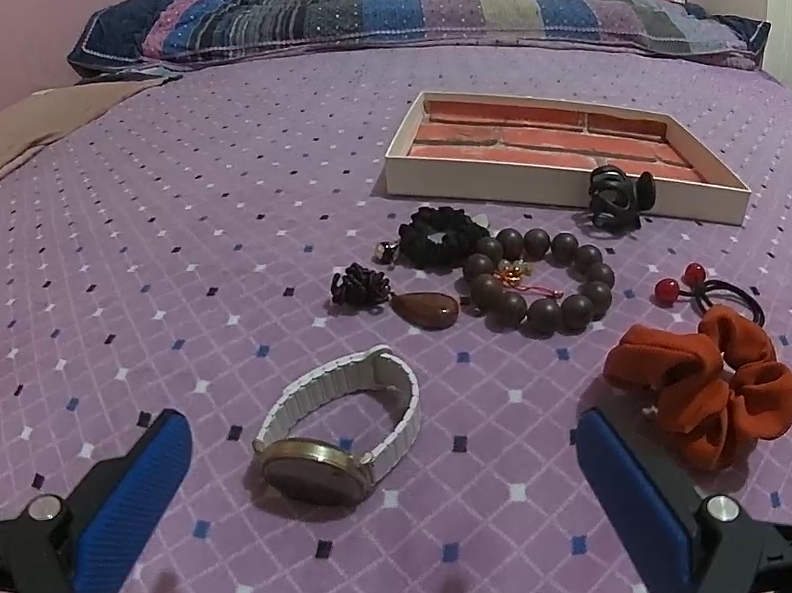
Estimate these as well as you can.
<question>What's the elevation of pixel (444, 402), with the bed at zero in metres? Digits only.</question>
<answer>0.000</answer>
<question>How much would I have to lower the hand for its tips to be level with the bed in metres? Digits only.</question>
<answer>0.071</answer>
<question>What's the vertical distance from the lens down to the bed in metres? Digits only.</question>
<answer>0.175</answer>
